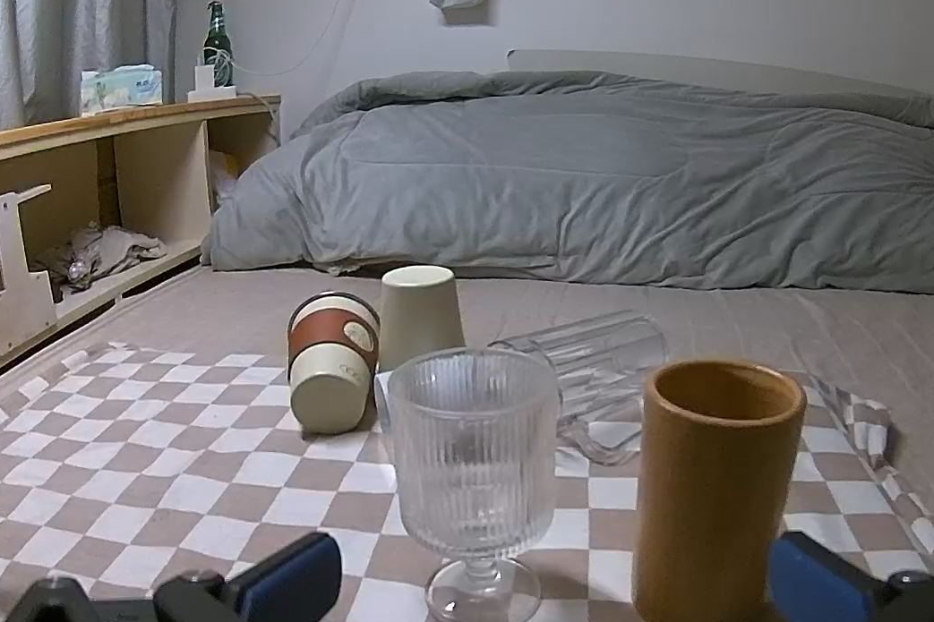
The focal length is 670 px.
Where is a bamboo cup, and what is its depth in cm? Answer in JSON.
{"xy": [711, 494], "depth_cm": 26.5}
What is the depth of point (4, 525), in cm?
32.6
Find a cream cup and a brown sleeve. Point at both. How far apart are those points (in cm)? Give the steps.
Cream cup: pixel (421, 315), depth ≈ 48.1 cm
Brown sleeve: pixel (329, 328), depth ≈ 48.9 cm
Difference across the image ≈ 7.5 cm
Depth difference = 48.9 - 48.1 = 0.8 cm
Straight-line distance = √(difference across the image² + depth difference²) = √(7.5² + 0.8²) = 7.5 cm
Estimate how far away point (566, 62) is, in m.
1.362
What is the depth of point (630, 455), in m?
0.452
